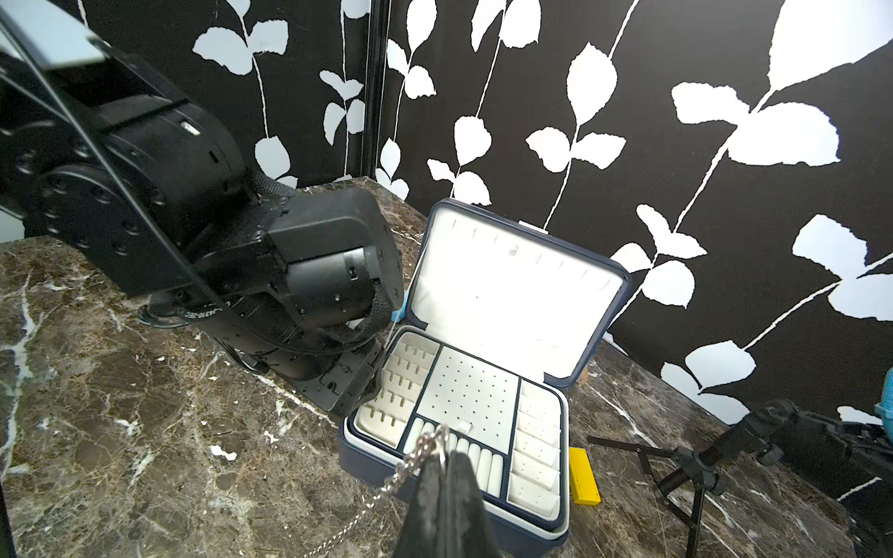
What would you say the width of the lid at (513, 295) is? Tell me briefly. Probably around 225 millimetres.
